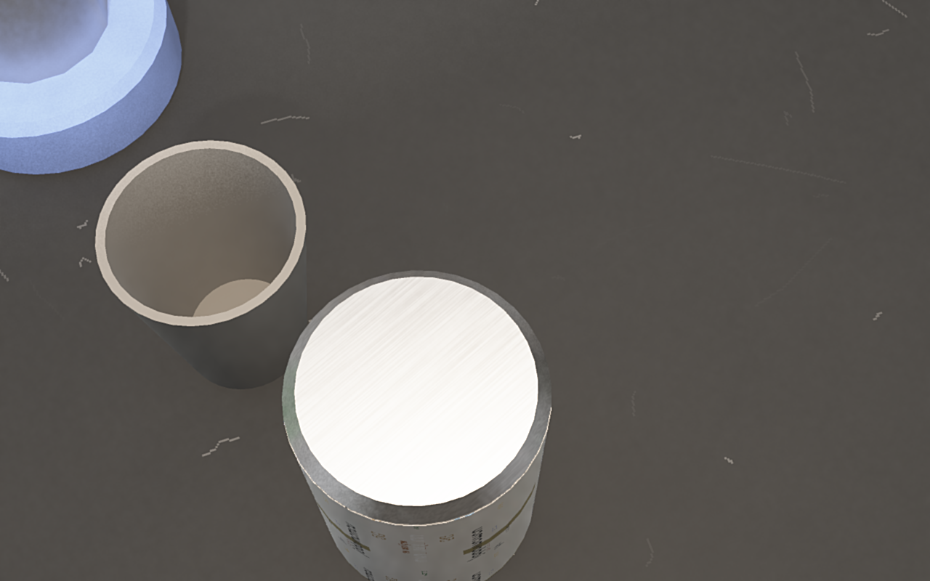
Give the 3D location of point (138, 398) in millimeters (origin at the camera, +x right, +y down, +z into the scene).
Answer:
(-121, 40, 436)

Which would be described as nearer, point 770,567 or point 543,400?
point 543,400

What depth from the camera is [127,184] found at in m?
0.379

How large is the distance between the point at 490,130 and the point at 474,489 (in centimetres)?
21.2

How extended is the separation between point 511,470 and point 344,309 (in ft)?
0.214

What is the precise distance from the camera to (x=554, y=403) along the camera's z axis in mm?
434

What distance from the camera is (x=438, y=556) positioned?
344 millimetres

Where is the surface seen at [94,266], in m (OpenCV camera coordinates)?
(-0.144, -0.009, 0.459)

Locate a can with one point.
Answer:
(420,425)

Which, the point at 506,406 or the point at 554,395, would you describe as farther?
the point at 554,395

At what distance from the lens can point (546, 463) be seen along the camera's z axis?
424 millimetres

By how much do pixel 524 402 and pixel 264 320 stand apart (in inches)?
3.99

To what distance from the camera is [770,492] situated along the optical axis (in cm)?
41.9

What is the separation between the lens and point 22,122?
446 millimetres

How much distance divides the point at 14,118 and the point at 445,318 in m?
0.215

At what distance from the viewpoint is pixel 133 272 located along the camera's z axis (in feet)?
1.285

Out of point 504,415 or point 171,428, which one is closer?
point 504,415

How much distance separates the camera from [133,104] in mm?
463
